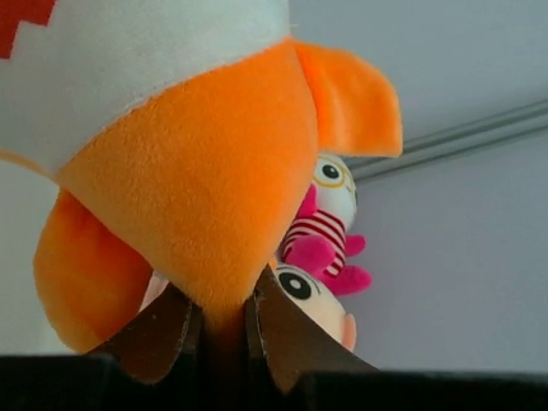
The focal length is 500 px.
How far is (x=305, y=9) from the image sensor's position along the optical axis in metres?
0.495

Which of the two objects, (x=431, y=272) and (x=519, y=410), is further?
(x=431, y=272)

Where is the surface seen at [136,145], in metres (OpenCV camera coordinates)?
(-0.029, -0.013, 0.104)

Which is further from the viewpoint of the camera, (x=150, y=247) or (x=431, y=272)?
(x=431, y=272)

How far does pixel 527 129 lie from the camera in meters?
0.640

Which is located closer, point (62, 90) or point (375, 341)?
point (62, 90)

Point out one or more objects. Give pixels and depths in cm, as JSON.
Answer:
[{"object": "held shark", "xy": [126, 74], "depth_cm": 10.3}]

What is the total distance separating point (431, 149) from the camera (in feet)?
2.214

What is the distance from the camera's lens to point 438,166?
0.678 meters

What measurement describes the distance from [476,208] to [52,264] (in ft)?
1.955

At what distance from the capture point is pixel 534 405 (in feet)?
0.113

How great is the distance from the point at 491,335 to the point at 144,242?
53.7cm

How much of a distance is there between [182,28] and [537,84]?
603 mm

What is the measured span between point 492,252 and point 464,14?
269 millimetres

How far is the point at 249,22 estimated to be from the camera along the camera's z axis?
11.5 cm

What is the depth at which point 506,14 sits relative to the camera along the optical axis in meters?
0.514

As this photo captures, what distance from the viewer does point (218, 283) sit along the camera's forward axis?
0.105 metres

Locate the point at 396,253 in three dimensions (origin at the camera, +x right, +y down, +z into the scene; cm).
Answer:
(15.3, 6.1, 64.4)
